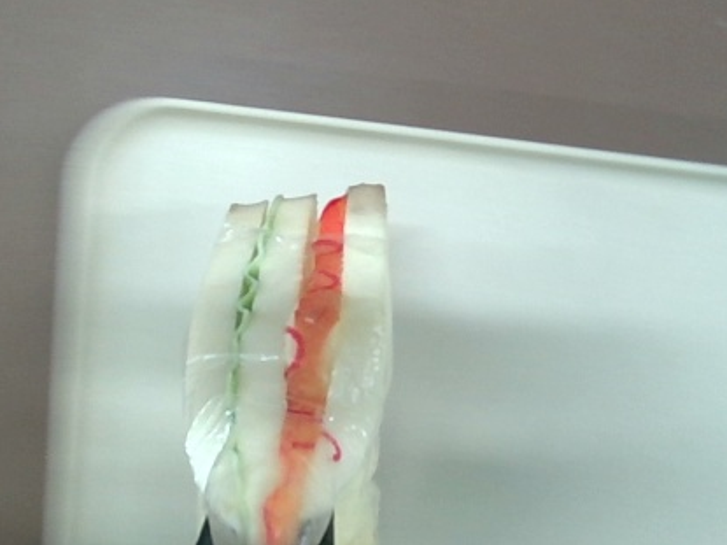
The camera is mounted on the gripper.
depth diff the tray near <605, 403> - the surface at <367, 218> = 4 in
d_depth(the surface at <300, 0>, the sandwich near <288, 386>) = 5 in
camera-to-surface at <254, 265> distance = 6 in
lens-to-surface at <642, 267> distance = 11 in
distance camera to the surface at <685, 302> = 11 in
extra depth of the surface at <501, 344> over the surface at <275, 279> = 5 in
